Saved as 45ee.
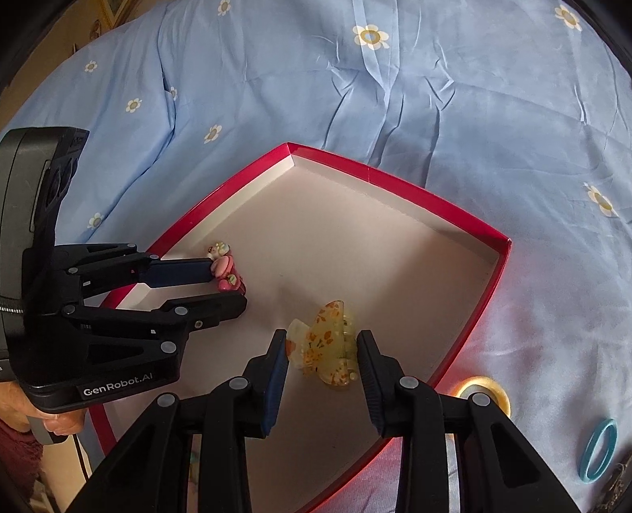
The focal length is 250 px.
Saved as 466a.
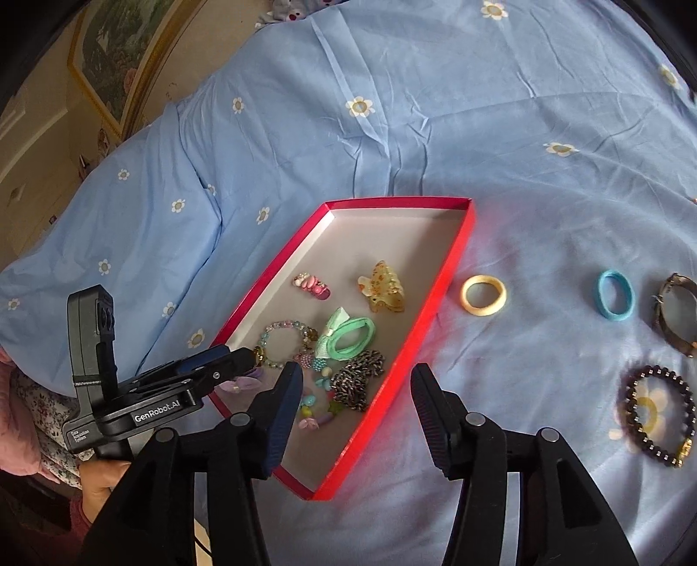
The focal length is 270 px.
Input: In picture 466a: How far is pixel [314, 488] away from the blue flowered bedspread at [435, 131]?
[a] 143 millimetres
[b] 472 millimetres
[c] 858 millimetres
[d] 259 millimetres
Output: b
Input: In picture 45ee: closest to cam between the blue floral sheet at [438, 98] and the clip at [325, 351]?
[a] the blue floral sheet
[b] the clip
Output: b
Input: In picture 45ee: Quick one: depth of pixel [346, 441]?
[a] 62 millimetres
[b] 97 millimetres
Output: b
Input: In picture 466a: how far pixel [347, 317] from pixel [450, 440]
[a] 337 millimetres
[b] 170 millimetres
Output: b
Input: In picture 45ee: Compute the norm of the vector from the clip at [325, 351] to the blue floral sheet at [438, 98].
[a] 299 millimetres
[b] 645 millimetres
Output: a
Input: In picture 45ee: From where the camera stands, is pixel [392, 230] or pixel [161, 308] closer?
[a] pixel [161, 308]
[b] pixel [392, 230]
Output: a
